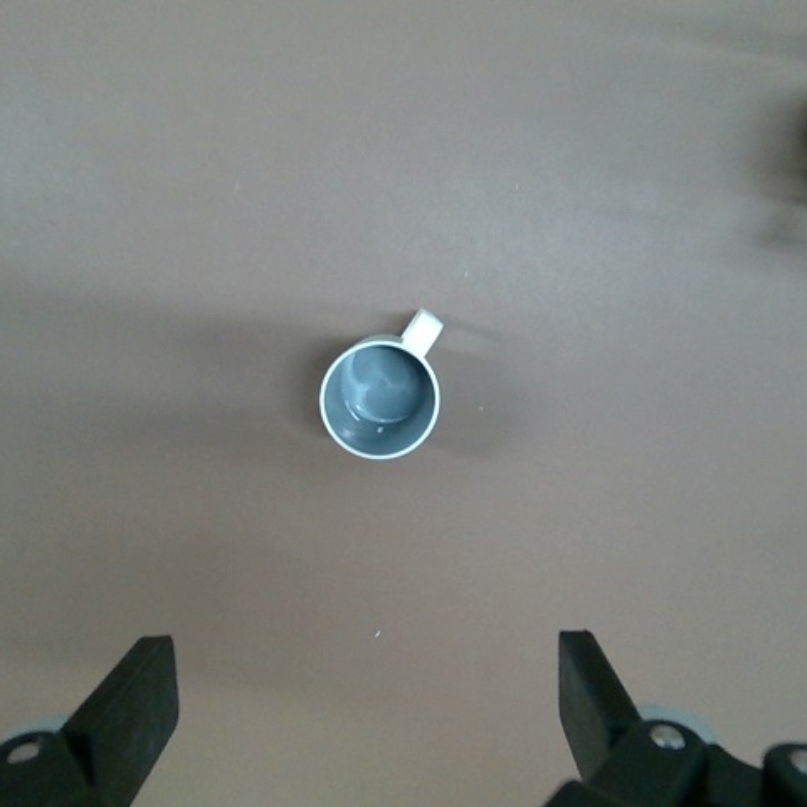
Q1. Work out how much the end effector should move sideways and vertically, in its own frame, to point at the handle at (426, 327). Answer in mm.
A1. Right by 24 millimeters / up by 81 millimeters

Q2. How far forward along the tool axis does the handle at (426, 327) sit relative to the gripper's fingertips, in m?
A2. Approx. 0.331 meters

